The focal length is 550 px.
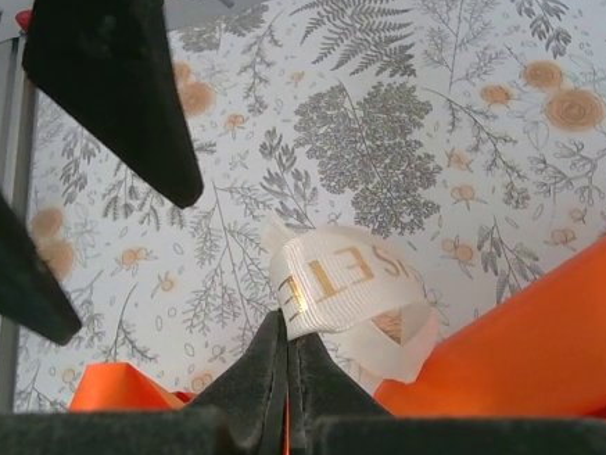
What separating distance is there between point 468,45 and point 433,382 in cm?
30.7

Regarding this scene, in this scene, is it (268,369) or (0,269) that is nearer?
(268,369)

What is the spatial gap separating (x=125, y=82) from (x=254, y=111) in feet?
0.95

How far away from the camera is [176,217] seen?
1.364 ft

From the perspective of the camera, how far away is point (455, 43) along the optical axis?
45.7 centimetres

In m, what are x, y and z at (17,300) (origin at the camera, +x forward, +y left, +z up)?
(0.139, 0.074, -0.019)

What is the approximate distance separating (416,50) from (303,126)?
11.7 centimetres

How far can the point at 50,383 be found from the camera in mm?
361

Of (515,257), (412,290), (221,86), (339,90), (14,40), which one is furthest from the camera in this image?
(14,40)

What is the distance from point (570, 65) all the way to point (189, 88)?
0.31 meters

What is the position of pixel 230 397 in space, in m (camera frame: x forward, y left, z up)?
(0.086, 0.012, -0.027)

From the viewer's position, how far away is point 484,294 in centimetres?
33.7

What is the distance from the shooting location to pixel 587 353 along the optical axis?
0.745 ft

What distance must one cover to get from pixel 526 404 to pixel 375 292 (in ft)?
0.48

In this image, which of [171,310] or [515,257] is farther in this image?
[171,310]

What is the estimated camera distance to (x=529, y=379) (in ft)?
0.76

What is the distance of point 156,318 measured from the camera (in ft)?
1.22

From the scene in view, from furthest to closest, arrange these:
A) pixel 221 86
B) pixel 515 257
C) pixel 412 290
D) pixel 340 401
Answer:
pixel 221 86, pixel 515 257, pixel 412 290, pixel 340 401

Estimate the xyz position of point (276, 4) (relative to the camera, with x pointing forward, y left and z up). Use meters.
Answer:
(0.531, 0.025, 0.212)

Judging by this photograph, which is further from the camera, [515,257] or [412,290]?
[515,257]

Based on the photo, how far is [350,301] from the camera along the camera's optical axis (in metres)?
0.12

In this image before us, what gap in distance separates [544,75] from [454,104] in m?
0.07

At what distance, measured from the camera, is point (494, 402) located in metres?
0.23
